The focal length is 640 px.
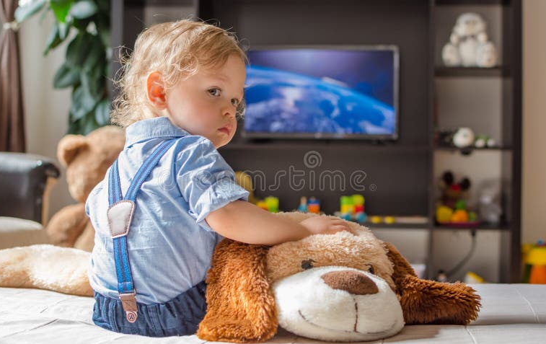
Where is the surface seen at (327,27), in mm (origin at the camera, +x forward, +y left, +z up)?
(3559, -303, 812)

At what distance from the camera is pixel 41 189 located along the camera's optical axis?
220 cm

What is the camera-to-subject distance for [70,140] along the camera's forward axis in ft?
8.79

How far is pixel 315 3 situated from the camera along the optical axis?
11.6ft

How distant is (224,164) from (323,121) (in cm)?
259

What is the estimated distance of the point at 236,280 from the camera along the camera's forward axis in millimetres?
786

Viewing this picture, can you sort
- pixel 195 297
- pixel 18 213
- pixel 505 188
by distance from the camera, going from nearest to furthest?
pixel 195 297, pixel 18 213, pixel 505 188

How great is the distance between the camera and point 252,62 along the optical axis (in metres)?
3.45

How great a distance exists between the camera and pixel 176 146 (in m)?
0.86

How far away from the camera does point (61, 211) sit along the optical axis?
9.73 ft

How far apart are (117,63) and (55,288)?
2388 mm

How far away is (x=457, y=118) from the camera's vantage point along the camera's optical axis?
3453 mm

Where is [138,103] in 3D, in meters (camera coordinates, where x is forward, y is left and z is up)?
(1.02, 0.22, 0.11)

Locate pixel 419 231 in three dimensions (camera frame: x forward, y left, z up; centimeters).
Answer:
(342, -79, -32)

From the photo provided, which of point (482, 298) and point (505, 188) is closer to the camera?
point (482, 298)

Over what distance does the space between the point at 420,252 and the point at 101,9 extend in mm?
2194

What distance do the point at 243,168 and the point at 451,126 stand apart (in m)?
1.16

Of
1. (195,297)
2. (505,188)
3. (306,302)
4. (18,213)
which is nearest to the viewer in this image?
(306,302)

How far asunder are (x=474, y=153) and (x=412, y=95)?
0.46 m

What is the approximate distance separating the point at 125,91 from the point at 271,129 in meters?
2.35

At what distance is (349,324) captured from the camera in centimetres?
73

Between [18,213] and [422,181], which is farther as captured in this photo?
[422,181]

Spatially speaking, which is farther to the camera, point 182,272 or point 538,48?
point 538,48
